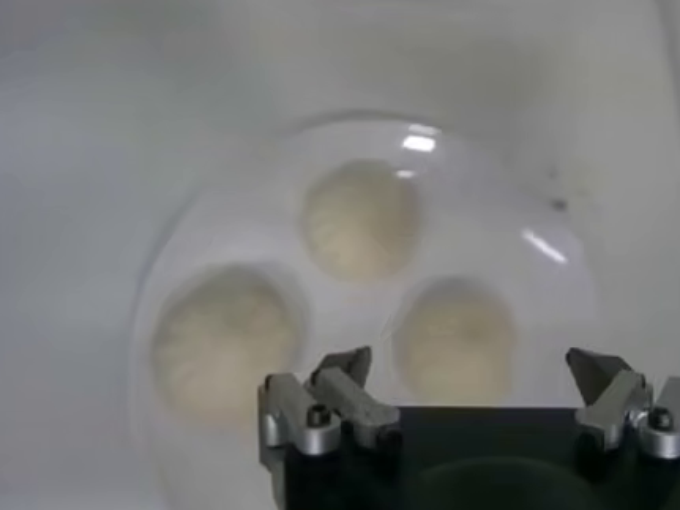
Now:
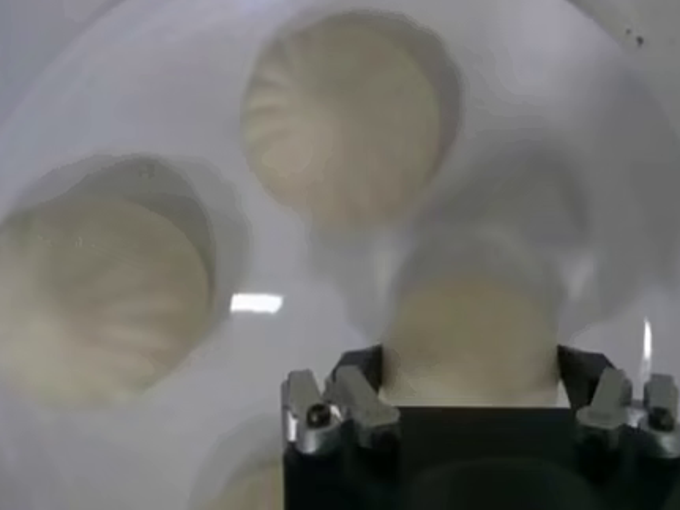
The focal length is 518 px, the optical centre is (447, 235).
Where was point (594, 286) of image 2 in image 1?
[524, 297]
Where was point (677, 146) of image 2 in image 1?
[547, 207]
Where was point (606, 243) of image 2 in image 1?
[524, 270]
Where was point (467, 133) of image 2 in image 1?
[431, 219]
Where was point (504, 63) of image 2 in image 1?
[444, 178]
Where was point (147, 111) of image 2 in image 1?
[241, 233]
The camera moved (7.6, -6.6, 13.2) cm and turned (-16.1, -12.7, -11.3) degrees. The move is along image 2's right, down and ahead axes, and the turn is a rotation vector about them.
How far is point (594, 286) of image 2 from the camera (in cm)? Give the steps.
Match in image 1: (524, 297)
Lens distortion: small
Without the rotation = (524, 297) rotated by (16.1, 12.7, 11.3) degrees = (648, 177)
Shift in y = 177 − 286 = -109 px
Pixels from centre = 177 − 235 = -58 px
Depth = (focal length × move down − pixels from centre × move ahead) / shift = (518 × (-6.6) − (-58) × 13.2) / (-109) = (-3418.8 − (-765.6)) / (-109) = -2653.2 / (-109) = 24.3 cm
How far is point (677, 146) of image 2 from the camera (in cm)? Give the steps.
Match in image 1: (547, 207)
Lens distortion: small
Without the rotation = (547, 207) rotated by (16.1, 12.7, 11.3) degrees = (702, 83)
Shift in y = 83 − 146 = -63 px
Pixels from centre = 83 − 235 = -152 px
Depth = (focal length × move down − pixels from centre × move ahead) / shift = (518 × (-6.6) − (-152) × 13.2) / (-63) = (-3418.8 − (-2006.4)) / (-63) = -1412.4 / (-63) = 22.4 cm
